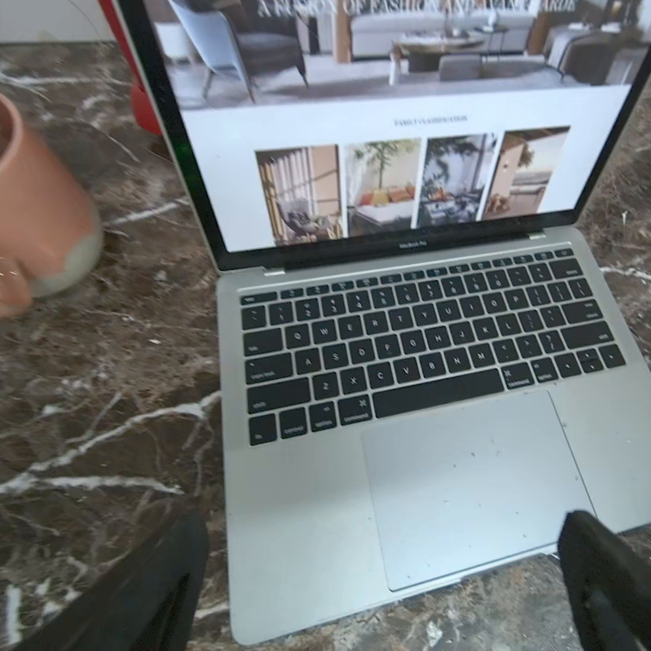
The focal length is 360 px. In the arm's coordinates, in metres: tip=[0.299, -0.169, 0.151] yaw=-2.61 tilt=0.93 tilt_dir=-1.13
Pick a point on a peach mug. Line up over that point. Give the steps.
Peach mug: at (2, 242)
Going straight down, the gripper lands at: (354, 524)
Error right in the image ≈ -0.202 m
Error up in the image ≈ 0.133 m
Image right, in the arm's axes = (cos(yaw), sin(yaw)) = (cos(-2.61), sin(-2.61)) = (-0.862, -0.507)
Image up, in the arm's axes = (-sin(yaw), cos(yaw)) = (0.507, -0.862)
Move = error right * image right + error up * image up = -0.202 * (-0.862, -0.507) + 0.133 * (0.507, -0.862) = (0.242, -0.012) m
Goal = tip + move = (0.299, -0.169) + (0.242, -0.012) = (0.541, -0.181) m
Length of the move = sqrt(0.242^2 + (-0.012)^2) = 0.242 m
Lined up before the move (within 0.02 m)? 0.242 >= 0.02, so no
